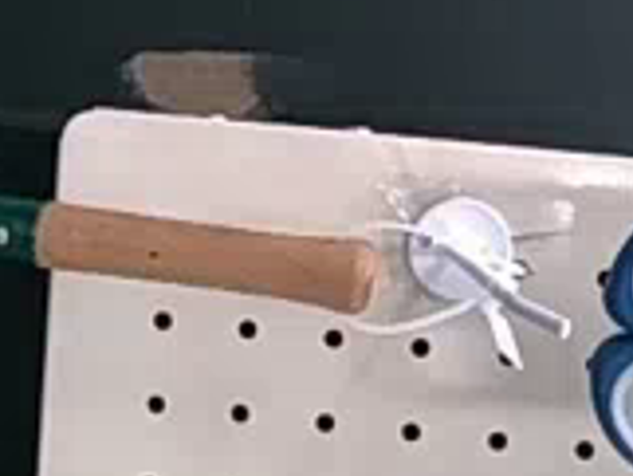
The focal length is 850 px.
How far into the scene is the spot at pixel <528, 108>, counting from the camera? Roughly is fine.
=> About 32cm from the camera.
How far back from the lens is the spot at pixel <296, 387>? Roughly is fine.
=> I'd estimate 29cm.
Please estimate how far the spot at pixel <528, 108> lies from the spot at pixel <607, 324>. Roughly is fine.
=> I get 9cm.
In this photo, does the spot at pixel <57, 60> lie less than 20cm from the point the shot was taken from? Reply YES or NO.
=> NO
is the camera less than 10cm away from the spot at pixel <607, 324>
Reply YES or NO.
=> NO
